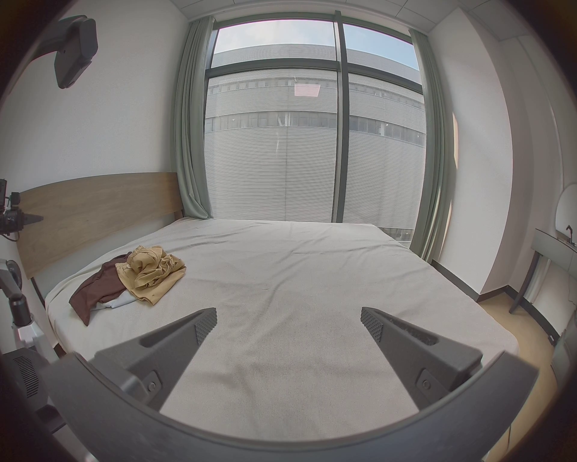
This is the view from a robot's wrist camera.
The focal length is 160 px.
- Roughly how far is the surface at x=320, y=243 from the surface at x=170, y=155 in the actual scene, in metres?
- 1.65 metres
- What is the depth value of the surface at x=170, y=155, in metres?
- 1.24 metres
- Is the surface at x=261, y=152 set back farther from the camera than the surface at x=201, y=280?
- yes
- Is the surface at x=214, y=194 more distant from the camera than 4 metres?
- no
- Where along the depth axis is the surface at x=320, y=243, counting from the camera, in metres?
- 0.96 metres
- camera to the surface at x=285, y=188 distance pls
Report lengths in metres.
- 1.54 metres
